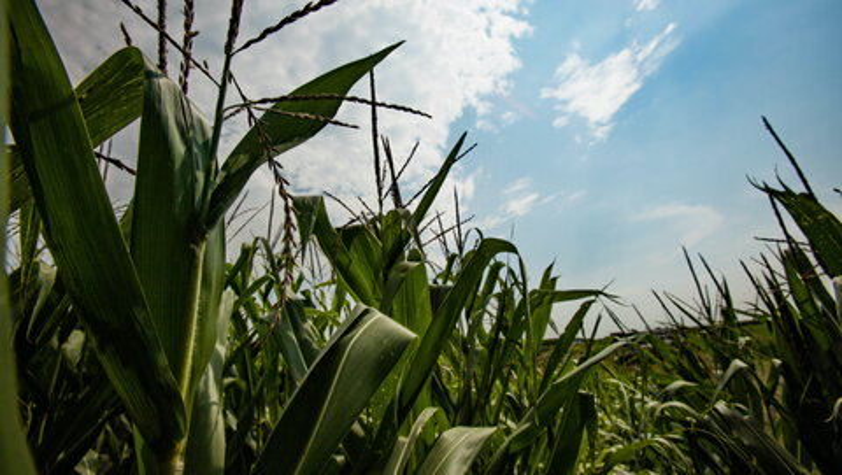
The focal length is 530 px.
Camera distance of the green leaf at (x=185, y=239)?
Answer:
548 millimeters
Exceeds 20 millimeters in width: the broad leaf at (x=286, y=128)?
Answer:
Yes
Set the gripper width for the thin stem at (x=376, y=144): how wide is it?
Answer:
9 millimeters
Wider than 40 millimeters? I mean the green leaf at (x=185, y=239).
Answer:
Yes
